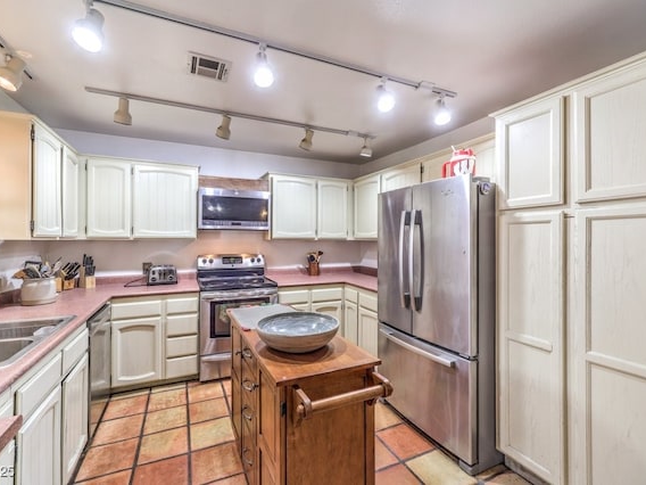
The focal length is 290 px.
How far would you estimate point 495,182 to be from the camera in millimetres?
1848

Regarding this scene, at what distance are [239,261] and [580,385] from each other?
3.08 meters

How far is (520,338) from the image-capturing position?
66.6 inches

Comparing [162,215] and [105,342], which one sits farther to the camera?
[162,215]

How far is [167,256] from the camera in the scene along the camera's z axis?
327 centimetres

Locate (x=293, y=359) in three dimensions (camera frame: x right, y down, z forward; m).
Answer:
(-0.12, 0.47, 1.17)

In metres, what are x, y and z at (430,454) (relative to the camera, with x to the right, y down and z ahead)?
(0.70, 1.38, 1.93)

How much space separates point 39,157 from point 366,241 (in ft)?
11.5

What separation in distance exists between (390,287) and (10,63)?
8.92 ft

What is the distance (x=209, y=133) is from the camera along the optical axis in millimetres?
3020

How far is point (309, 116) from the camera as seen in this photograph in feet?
8.59

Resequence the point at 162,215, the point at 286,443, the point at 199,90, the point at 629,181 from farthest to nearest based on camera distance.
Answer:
the point at 162,215
the point at 199,90
the point at 629,181
the point at 286,443

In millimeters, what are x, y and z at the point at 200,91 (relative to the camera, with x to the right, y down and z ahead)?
(-906, -1111, 2127)

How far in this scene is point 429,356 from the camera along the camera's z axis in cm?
196

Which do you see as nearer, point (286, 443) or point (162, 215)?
point (286, 443)

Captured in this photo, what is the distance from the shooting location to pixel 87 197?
2.70m

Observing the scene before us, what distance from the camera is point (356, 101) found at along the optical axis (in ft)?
7.69

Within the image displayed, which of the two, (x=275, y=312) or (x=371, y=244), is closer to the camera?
(x=275, y=312)

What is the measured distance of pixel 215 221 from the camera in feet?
10.3

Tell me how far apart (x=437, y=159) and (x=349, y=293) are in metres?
1.67

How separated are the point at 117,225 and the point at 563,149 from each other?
350cm

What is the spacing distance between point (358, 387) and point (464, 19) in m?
1.78

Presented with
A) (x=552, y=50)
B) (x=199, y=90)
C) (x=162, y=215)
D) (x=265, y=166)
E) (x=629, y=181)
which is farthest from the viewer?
(x=265, y=166)
